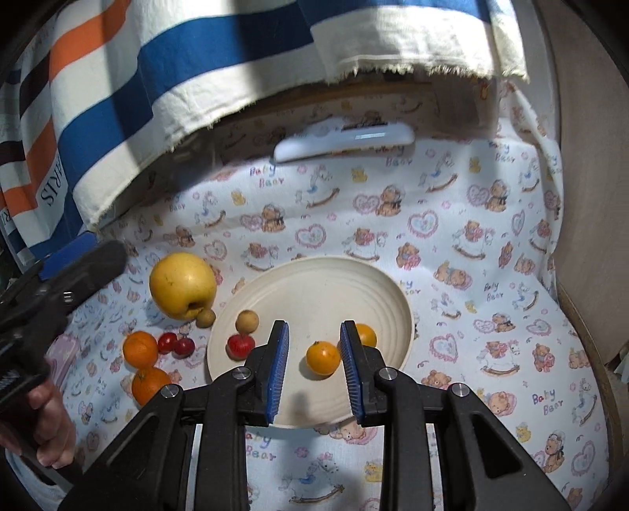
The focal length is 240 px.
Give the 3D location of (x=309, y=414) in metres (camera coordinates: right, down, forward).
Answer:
(-0.004, 0.116, 0.162)

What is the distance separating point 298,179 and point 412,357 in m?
0.202

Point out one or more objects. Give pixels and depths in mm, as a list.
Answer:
- cream plate (314,275): 284 mm
- small red fruit (240,345): 212 mm
- small brown round fruit (247,320): 239 mm
- teddy-bear print cloth (471,275): 240 mm

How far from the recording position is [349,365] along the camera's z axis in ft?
0.292

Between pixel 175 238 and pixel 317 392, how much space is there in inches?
10.63

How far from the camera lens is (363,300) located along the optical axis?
0.245 m

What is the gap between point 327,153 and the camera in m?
0.218

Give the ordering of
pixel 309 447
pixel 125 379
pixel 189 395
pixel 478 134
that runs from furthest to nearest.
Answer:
1. pixel 125 379
2. pixel 478 134
3. pixel 309 447
4. pixel 189 395

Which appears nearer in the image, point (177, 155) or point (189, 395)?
point (189, 395)

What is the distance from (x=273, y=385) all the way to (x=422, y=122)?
33.5cm

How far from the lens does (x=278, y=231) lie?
28.1 centimetres

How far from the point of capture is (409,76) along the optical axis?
10.72 inches

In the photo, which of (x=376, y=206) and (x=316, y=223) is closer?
(x=376, y=206)

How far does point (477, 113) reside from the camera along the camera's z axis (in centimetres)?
17.7

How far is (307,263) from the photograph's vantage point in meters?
0.288

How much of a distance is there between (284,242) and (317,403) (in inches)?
7.31

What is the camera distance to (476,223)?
0.225m

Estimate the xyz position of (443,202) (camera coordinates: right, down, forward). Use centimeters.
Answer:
(14.3, -6.9, 23.5)
